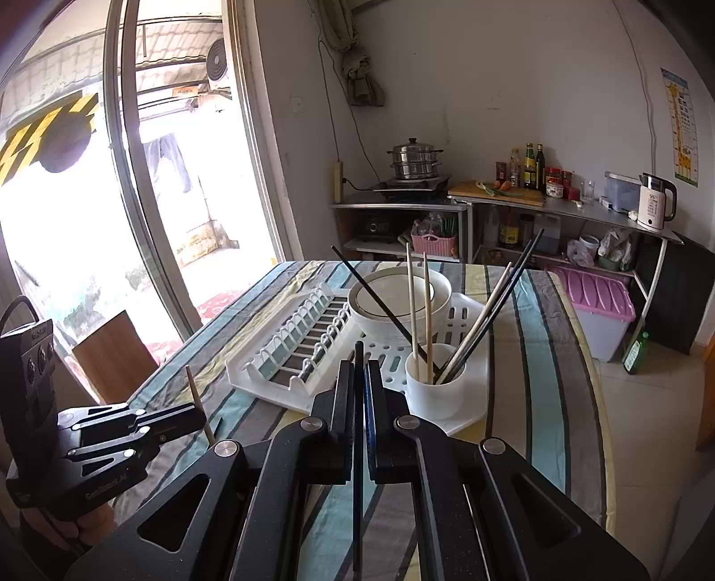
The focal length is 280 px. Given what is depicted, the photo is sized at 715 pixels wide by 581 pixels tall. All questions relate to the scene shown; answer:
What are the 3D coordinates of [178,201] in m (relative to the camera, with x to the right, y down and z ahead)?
(-1.731, -0.962, 2.159)

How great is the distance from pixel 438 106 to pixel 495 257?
95.9 cm

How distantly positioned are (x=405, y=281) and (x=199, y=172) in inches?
115.08

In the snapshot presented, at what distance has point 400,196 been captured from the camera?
1278mm

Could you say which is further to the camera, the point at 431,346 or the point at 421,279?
the point at 421,279

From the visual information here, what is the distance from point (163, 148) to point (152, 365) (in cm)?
223.8

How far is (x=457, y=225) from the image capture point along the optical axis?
123.6cm

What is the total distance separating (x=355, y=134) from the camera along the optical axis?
4.816ft

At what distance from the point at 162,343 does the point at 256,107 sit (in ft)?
3.863

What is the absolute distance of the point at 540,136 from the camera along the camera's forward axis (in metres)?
1.029

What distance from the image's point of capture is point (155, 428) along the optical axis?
131 millimetres

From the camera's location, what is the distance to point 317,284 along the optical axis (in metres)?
0.639

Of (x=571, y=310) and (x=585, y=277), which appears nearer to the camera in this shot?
(x=571, y=310)

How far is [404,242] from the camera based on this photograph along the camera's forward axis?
4.539ft

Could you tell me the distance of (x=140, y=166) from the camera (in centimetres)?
70.2

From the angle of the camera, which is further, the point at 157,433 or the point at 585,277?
the point at 585,277

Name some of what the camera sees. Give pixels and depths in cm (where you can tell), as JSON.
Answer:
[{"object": "black chopstick", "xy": [359, 465]}, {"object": "cup", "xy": [436, 389], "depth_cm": 25.6}]

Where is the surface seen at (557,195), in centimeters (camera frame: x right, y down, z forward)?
(100.8, -51.7, 102.4)
